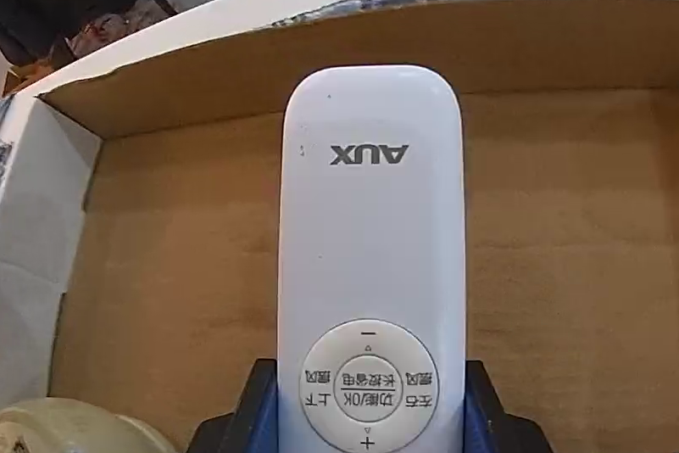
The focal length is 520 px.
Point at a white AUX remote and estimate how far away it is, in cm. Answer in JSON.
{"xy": [371, 181], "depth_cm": 11.1}
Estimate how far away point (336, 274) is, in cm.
10.9
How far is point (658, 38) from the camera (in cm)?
11.7
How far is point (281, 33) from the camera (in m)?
0.139
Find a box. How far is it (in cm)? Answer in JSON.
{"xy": [659, 299], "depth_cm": 12.1}
